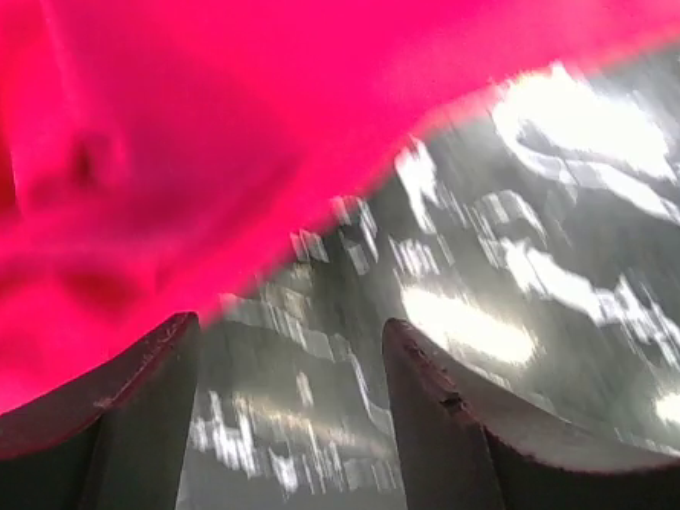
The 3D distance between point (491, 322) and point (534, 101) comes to 7.2 cm.
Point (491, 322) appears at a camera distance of 20.1 cm.
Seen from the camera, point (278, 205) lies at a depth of 18.0 cm.
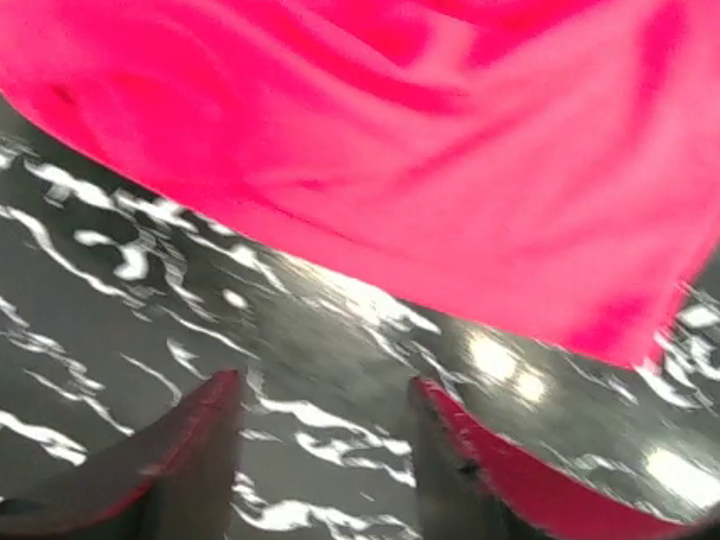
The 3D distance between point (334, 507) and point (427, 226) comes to 15.5 cm.
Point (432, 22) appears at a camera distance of 24.4 cm.
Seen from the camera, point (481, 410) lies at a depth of 31.7 cm.
